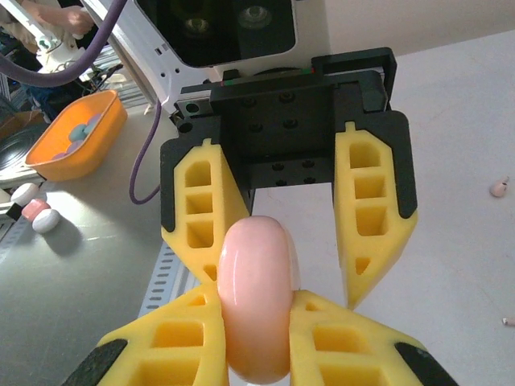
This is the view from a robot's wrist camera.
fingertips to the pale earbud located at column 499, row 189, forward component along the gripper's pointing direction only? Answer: 24.3 centimetres
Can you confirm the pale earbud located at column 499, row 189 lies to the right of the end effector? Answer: yes
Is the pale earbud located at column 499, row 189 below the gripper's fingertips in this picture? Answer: no
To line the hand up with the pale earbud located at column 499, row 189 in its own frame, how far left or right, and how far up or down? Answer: right: 26.4 centimetres, then down: 7.9 centimetres
